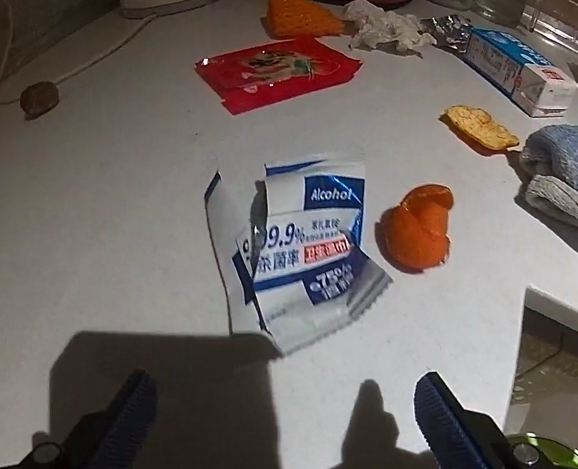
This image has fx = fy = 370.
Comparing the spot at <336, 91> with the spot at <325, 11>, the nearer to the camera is the spot at <336, 91>.
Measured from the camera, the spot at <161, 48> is 0.339m away.
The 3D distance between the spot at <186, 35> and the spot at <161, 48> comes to 0.036m.
